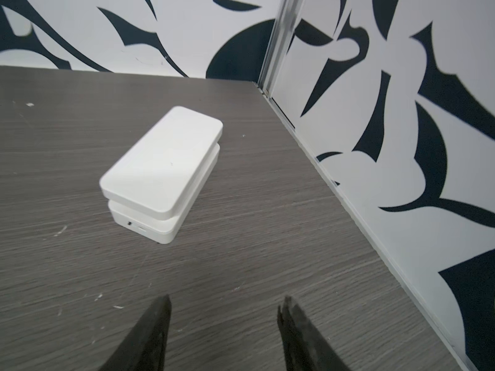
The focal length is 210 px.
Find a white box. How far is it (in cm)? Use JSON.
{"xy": [152, 184], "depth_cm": 18.2}
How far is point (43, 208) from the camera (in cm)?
20.7
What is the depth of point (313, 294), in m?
0.207
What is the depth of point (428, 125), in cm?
24.5
